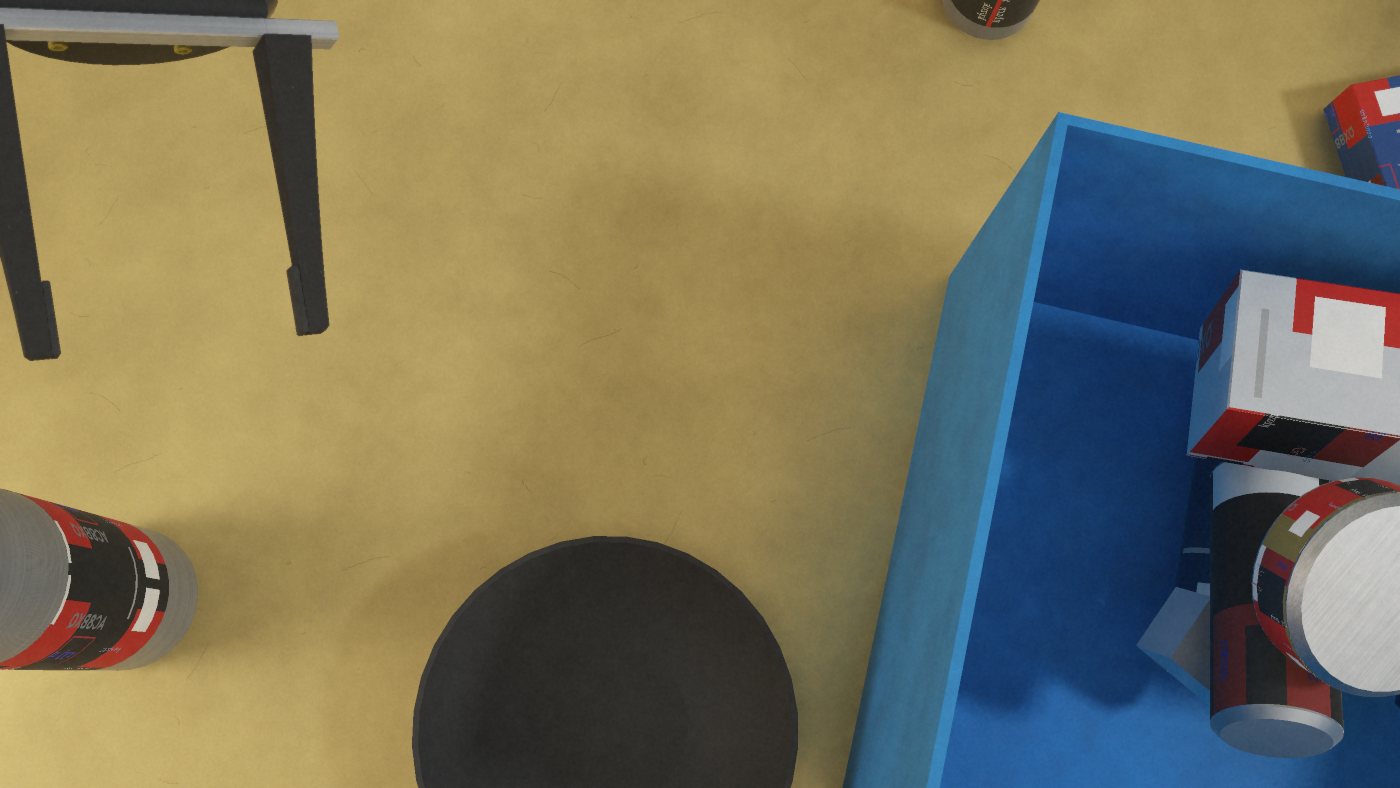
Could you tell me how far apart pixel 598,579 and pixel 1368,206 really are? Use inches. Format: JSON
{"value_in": 15.6}
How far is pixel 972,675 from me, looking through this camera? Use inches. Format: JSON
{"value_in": 27.1}
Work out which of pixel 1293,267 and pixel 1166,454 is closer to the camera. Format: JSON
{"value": "pixel 1293,267"}
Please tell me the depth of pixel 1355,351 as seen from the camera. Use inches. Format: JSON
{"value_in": 21.6}
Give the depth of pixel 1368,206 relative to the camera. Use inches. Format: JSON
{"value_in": 20.8}
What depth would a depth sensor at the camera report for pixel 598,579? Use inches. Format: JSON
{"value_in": 26.5}
